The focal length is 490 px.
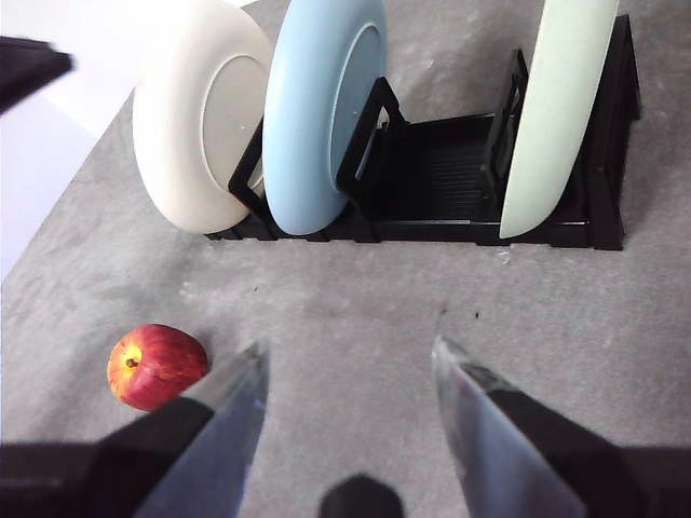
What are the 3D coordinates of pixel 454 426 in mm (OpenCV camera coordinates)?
(24, 41, 117)

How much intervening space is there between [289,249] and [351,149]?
0.451 ft

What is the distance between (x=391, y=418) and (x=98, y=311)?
0.42 m

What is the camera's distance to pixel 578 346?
286 mm

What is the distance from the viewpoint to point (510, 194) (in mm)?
231

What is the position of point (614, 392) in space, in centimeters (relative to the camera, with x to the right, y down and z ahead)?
(14.1, 7.3, 26.4)

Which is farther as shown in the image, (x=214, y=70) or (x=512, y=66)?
(x=214, y=70)

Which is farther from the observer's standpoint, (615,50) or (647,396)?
(615,50)

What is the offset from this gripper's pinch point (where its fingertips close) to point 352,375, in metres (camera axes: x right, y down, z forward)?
(-0.001, 0.060, 0.220)

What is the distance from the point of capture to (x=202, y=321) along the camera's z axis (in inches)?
18.69

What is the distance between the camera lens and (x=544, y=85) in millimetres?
193

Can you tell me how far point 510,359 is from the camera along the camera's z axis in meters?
0.30

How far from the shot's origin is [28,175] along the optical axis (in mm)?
897

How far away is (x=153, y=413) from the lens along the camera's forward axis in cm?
8.9

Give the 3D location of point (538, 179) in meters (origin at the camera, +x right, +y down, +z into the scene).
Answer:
(0.085, -0.036, 0.225)

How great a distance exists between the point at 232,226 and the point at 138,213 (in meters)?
0.26

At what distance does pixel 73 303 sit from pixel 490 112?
0.55 meters

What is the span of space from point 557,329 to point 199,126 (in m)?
0.30

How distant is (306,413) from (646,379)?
21.9 cm

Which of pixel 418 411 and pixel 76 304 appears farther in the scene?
pixel 76 304

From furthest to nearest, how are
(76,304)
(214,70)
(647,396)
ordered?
(76,304) → (214,70) → (647,396)

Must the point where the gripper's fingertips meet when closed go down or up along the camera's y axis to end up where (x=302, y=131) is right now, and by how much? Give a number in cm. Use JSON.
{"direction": "up", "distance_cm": 10.0}

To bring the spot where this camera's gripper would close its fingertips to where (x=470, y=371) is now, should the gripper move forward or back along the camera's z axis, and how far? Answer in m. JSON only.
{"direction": "back", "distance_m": 0.024}

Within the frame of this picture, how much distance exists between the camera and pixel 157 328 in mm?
405

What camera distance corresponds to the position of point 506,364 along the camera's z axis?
0.30 meters

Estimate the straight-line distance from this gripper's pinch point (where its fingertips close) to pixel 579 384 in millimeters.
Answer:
195

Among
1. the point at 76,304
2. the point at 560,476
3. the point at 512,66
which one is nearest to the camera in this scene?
the point at 560,476
